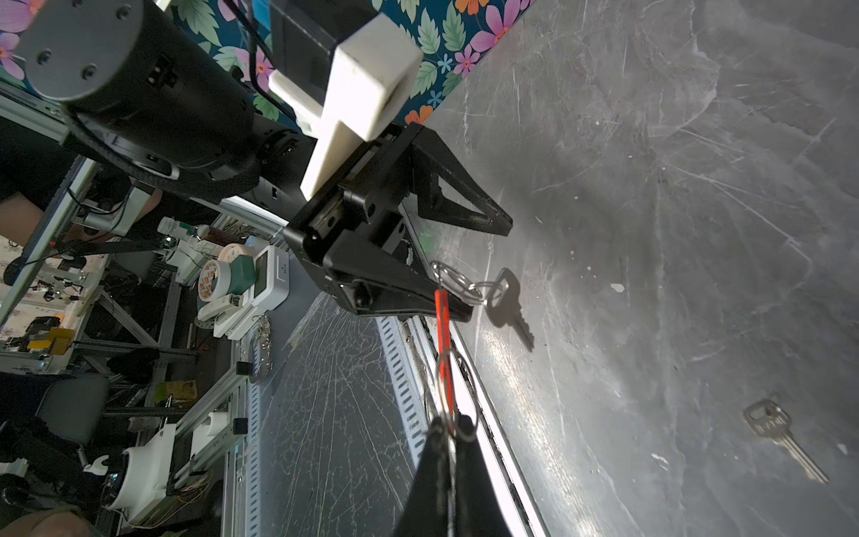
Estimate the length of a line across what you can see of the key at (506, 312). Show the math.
Real size: about 4.3 cm
Endpoints: (488, 317), (520, 309)
Size in pixels = sqrt((520 - 488)^2 + (317 - 309)^2) = 33 px
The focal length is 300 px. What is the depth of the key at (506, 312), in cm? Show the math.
Distance = focal length * real size / size in pixels = 300 * 4.3 / 33 = 39.1 cm
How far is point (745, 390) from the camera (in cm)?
24.6
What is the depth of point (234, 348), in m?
0.750
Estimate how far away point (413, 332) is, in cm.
45.2
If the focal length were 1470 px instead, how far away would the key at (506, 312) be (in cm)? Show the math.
Distance = focal length * real size / size in pixels = 1470 * 4.3 / 33 = 191.5 cm
